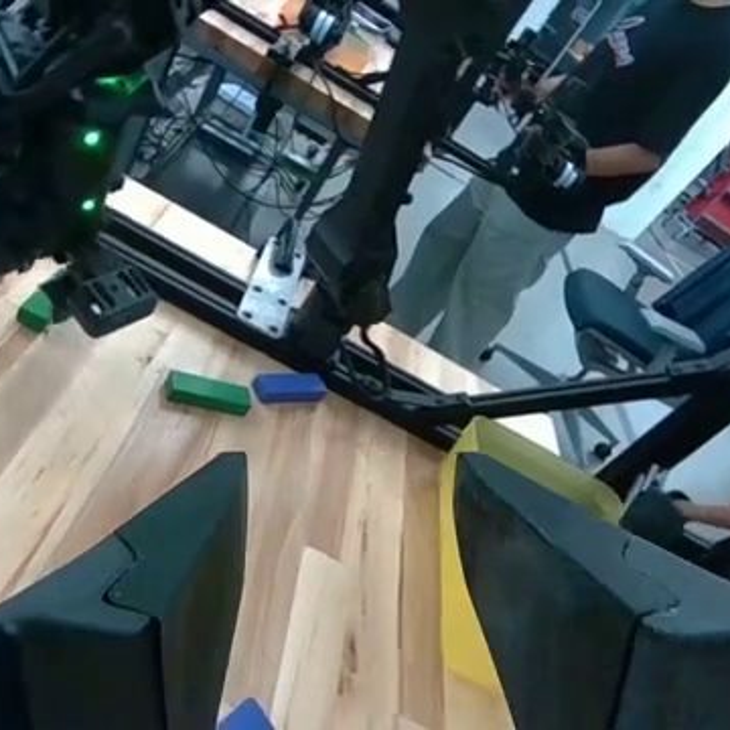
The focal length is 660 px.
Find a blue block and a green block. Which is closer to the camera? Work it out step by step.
Blue block: at (278, 386), depth ≈ 62.4 cm
Green block: at (197, 392), depth ≈ 56.4 cm
Comparison: 56.4 < 62.4
Closer: green block
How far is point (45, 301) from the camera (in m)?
0.552
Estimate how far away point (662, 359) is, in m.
2.160
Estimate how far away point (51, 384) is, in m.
0.511
